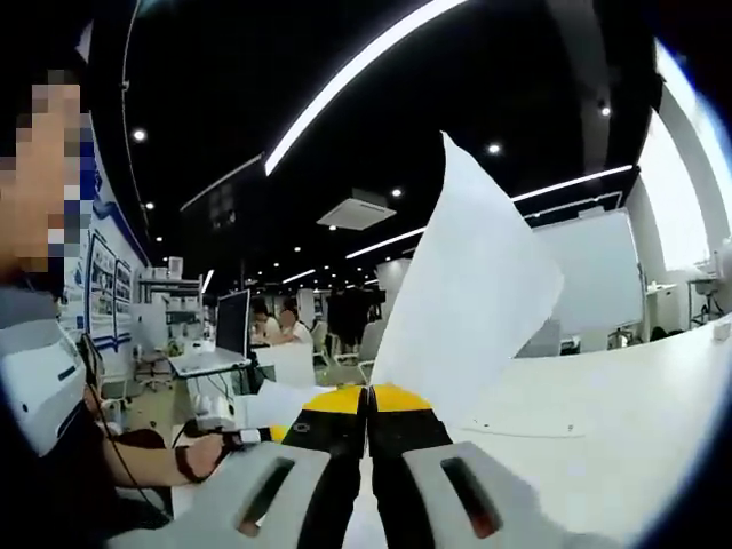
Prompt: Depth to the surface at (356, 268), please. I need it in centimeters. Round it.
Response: around 548 cm

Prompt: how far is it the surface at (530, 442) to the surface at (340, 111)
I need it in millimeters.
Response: around 2685 mm

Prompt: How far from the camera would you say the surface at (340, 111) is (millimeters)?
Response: around 2003 mm

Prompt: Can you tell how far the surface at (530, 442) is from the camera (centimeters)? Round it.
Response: around 29 cm

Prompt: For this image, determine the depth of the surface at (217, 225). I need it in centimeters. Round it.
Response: around 81 cm

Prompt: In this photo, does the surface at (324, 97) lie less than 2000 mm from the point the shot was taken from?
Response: yep

